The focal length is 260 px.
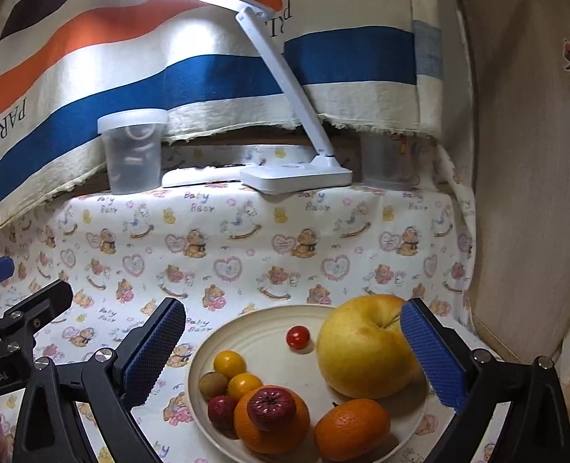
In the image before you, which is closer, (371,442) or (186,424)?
(371,442)

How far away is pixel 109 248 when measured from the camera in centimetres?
29.6

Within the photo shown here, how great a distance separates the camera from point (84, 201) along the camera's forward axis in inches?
10.95

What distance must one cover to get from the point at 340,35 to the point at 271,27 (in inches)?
6.22

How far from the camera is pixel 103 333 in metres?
0.236

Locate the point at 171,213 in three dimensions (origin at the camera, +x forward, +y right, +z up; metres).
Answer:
(0.287, -0.135, 0.021)

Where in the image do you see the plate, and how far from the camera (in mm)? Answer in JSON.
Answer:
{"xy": [204, 362], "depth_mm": 199}

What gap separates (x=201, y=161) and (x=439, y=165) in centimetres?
35.8

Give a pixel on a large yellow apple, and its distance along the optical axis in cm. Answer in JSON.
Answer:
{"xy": [361, 354], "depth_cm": 15.2}

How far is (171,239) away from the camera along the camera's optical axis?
296 millimetres

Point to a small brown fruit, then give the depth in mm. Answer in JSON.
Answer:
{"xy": [213, 386], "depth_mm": 165}

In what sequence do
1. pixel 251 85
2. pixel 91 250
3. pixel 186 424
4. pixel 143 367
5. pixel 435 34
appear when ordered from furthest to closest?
pixel 251 85 → pixel 91 250 → pixel 435 34 → pixel 186 424 → pixel 143 367

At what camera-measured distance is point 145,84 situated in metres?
0.312

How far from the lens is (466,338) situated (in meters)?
0.248

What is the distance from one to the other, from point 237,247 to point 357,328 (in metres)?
0.180

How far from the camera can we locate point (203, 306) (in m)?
0.308

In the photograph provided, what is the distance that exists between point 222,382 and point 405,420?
14.1cm

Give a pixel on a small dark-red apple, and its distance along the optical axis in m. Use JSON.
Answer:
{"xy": [271, 408], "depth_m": 0.116}

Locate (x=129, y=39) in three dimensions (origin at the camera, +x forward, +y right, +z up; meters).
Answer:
(0.265, -0.245, 0.293)

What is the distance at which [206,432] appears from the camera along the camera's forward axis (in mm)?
124

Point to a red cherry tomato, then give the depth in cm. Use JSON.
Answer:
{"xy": [298, 337], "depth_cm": 23.5}

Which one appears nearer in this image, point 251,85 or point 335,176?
point 335,176
